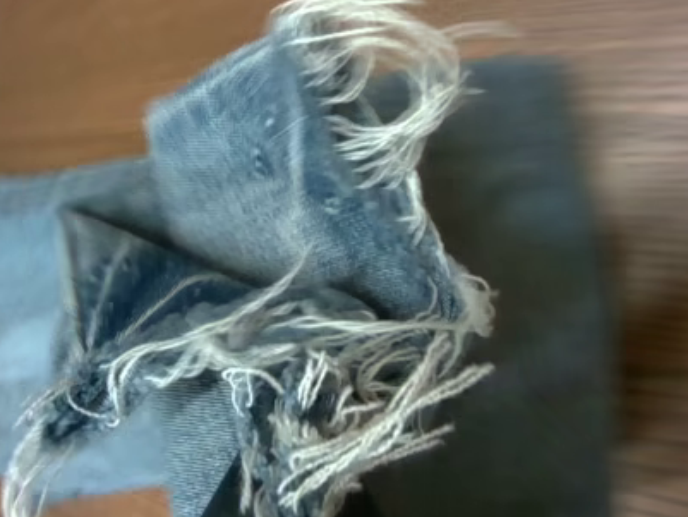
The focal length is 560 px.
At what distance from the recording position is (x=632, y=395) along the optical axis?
0.735 feet

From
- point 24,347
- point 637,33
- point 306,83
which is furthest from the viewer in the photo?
point 24,347

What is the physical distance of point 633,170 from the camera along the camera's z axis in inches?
8.55

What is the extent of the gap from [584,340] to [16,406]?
40.4 centimetres

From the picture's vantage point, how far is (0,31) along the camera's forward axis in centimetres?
40.0

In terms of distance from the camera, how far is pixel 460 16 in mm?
242

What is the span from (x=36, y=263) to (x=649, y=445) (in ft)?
1.264

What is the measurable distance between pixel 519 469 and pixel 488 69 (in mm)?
167

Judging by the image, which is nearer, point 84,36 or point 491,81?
point 491,81

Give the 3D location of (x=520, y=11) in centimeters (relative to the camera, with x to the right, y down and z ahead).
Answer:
(7.1, -10.0, 23.0)

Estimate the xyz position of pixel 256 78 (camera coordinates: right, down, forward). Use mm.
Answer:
(-28, -56, 171)

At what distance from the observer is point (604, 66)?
0.717 feet

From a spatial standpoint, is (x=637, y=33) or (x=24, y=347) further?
(x=24, y=347)

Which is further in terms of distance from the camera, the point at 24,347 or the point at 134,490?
the point at 24,347

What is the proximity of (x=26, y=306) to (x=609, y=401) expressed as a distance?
1.246 ft

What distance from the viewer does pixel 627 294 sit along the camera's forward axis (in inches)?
8.74

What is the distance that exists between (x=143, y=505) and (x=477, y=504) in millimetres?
237

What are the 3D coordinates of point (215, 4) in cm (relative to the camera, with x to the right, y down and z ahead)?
(-7.2, -14.1, 30.2)

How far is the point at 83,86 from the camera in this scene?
359 mm

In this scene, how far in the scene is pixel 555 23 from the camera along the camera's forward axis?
225mm

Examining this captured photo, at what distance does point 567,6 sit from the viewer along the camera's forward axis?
0.730ft

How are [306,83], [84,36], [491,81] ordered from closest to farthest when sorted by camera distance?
1. [306,83]
2. [491,81]
3. [84,36]

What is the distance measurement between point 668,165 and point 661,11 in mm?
55
